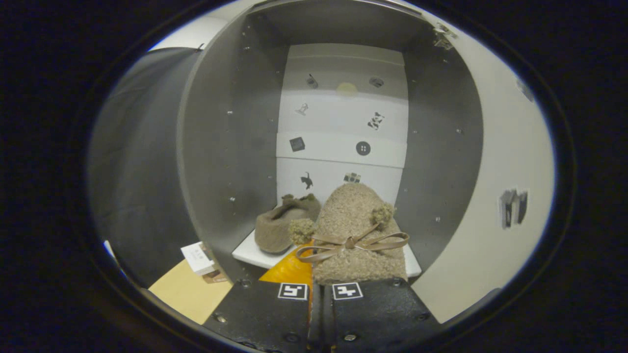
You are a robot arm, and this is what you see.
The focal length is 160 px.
(1) Depth of the surface at (x=353, y=157) from the viewer, in centimetres? Answer in a sentence.
Solution: The surface at (x=353, y=157) sits 40.0 cm from the camera.
(2) depth from camera for the surface at (x=308, y=85)
Measure in centimetres. Answer in a sentence.
Solution: The camera sees the surface at (x=308, y=85) at a depth of 36.0 cm.
(3) In terms of depth, which comes first from the camera: the white shelf @ (x=250, y=255) or the surface at (x=415, y=203)? Answer in a sentence.
Solution: Measured from the camera, the closer of the white shelf @ (x=250, y=255) and the surface at (x=415, y=203) is the white shelf @ (x=250, y=255).
